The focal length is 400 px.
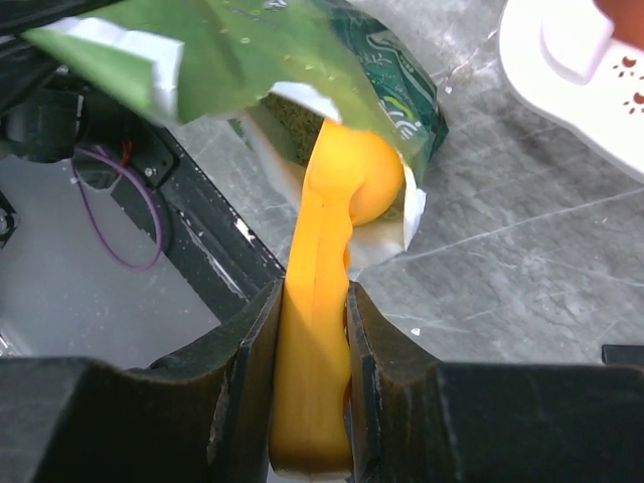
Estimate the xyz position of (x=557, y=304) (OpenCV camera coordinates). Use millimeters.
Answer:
(215, 61, 370)

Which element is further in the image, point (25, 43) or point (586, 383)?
point (25, 43)

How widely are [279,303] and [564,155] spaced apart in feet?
1.07

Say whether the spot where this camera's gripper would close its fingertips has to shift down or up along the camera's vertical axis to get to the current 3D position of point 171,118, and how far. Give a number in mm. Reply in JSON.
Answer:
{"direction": "up", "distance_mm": 64}

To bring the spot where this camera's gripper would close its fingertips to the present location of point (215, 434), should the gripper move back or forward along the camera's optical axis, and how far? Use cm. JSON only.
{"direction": "back", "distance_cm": 8.9}

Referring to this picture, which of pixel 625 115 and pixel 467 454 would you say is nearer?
pixel 467 454

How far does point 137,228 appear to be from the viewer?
20.45 inches

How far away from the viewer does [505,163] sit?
14.22 inches

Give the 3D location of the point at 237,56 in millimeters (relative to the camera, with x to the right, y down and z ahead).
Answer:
(-40, -79, 170)

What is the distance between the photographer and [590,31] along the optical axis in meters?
0.22

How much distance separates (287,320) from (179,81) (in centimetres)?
9.7

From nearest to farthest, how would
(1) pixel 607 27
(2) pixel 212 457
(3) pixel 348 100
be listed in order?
(2) pixel 212 457
(3) pixel 348 100
(1) pixel 607 27

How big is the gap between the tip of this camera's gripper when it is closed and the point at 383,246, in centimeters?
5.5

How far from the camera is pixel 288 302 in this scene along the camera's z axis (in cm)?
12.7

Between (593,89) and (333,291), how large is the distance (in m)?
0.22

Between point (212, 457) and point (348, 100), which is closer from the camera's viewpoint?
point (212, 457)

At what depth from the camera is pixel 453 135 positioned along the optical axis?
37.1cm

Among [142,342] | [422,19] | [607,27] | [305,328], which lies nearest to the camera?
[305,328]

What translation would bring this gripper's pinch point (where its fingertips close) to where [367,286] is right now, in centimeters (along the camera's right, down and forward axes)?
(4.7, 3.2, 28.1)

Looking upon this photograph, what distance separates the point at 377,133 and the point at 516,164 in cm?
23.5

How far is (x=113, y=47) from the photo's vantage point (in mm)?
139

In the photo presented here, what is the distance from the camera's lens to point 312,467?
9.6cm

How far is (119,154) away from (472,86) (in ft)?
1.37

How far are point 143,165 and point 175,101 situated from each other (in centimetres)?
38.8

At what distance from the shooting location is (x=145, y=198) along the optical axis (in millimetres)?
491

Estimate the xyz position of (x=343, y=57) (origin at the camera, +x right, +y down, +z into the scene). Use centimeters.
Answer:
(0.7, -8.6, 18.6)

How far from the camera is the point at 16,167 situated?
0.57m
